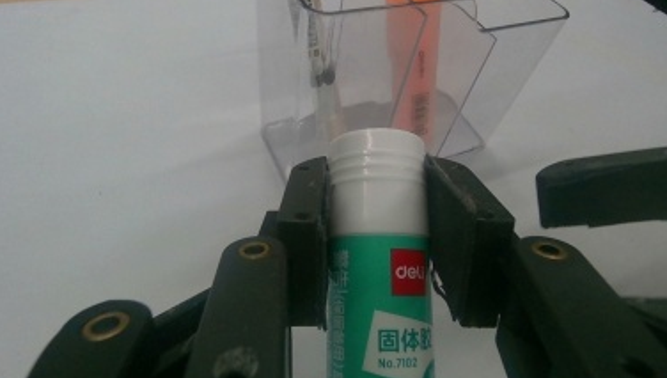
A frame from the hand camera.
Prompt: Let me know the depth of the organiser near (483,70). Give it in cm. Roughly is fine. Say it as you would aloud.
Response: Seventeen centimetres.

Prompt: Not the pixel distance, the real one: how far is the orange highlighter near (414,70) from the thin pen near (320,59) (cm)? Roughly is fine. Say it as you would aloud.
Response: Four centimetres.

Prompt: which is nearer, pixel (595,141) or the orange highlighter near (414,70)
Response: The orange highlighter near (414,70).

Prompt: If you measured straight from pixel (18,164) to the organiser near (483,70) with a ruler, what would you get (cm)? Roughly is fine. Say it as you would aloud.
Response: Twenty-three centimetres.

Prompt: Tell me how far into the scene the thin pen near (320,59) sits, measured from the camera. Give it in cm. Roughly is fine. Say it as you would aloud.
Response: Thirteen centimetres.

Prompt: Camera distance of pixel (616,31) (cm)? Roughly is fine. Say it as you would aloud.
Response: Thirty-six centimetres.

